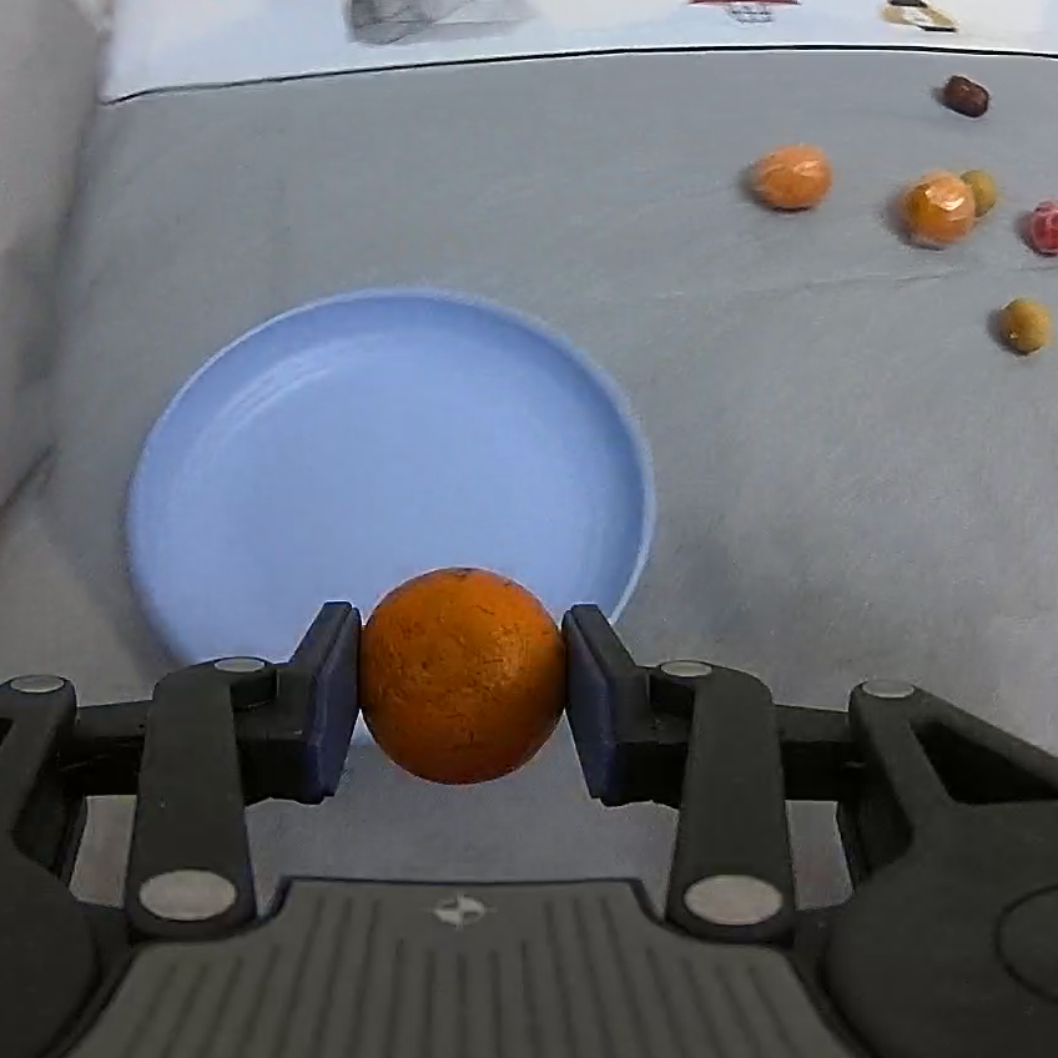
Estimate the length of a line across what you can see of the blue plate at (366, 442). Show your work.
True size ≈ 20.2 cm
Opposite edges: (130, 499), (642, 435)
Size in the image = √((642 - 130)² + (499 - 435)²) = 516 px
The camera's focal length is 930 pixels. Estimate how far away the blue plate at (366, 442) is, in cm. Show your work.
Depth = focal length · true size / size in the image = 930 · 20.2 / 516 = 36.4 cm
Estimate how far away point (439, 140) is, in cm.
50.9
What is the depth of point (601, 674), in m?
0.114
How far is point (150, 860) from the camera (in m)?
0.063
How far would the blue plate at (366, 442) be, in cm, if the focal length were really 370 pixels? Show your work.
Depth = focal length · true size / size in the image = 370 · 20.2 / 516 = 14.5 cm
